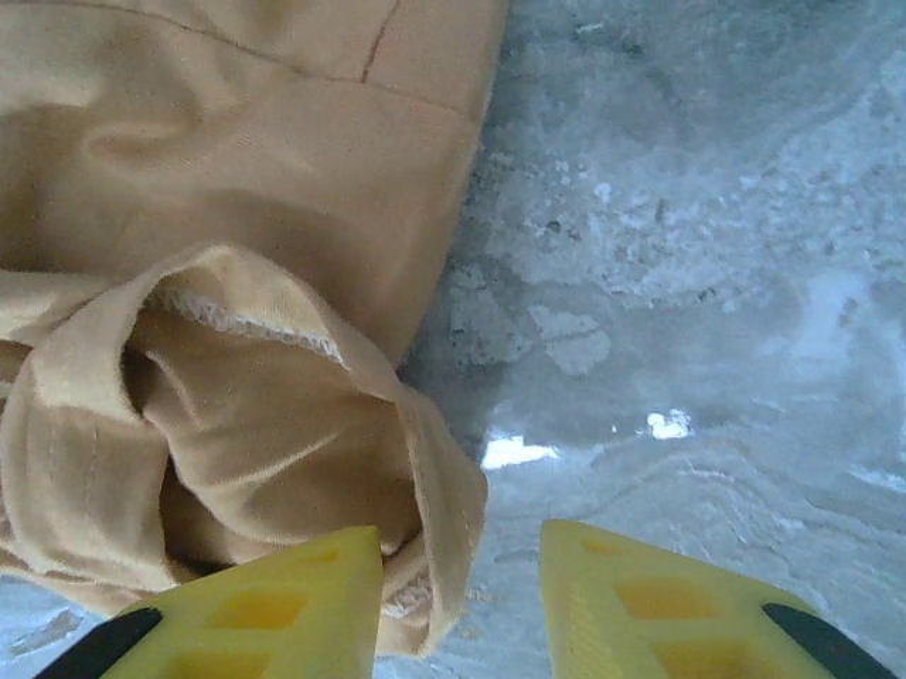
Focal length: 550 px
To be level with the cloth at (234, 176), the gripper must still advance 1.2 inches.
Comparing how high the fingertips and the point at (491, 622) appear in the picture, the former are higher.
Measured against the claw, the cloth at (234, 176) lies left.
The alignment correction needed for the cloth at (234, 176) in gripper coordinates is 1.6 inches to the left and 2.2 inches up.
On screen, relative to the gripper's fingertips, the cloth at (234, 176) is higher.
